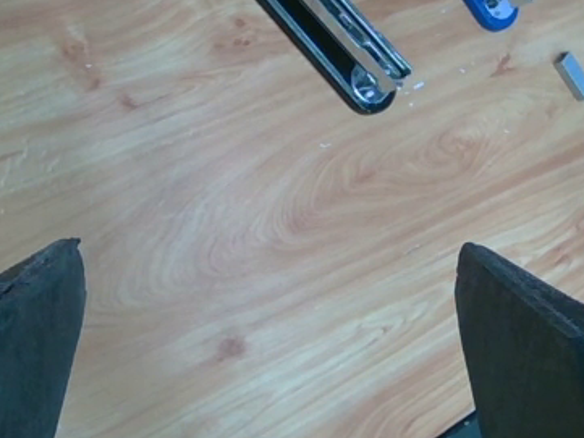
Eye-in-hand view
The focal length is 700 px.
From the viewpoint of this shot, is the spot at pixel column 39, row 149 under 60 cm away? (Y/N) Y
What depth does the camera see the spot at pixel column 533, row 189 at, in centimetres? About 48.8 cm
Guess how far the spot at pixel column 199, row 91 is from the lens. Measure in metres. About 0.370 m
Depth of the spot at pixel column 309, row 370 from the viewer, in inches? About 16.0 in
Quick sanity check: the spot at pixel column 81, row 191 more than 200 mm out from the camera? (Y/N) Y
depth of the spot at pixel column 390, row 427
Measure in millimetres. About 435 mm
